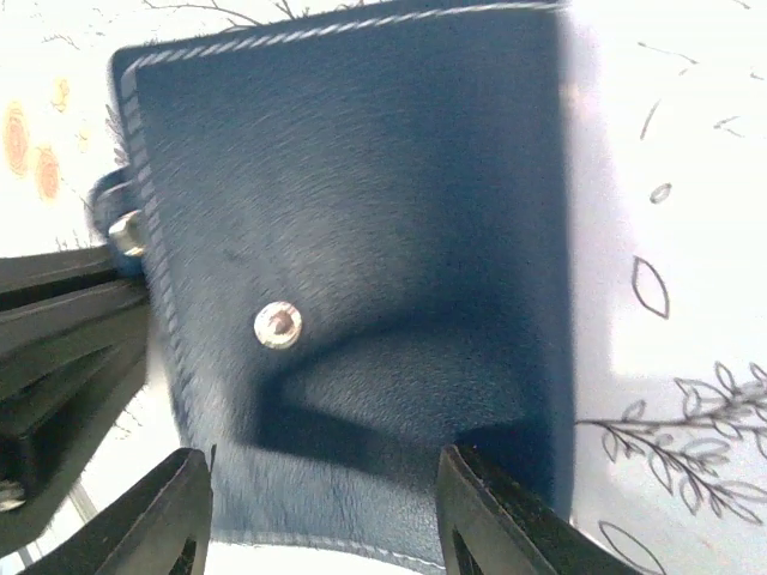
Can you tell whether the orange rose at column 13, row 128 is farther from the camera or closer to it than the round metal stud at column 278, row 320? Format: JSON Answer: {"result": "farther"}
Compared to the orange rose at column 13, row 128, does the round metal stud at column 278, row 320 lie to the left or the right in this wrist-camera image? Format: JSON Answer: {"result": "right"}
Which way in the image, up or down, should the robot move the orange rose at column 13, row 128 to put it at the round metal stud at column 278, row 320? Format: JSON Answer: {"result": "down"}
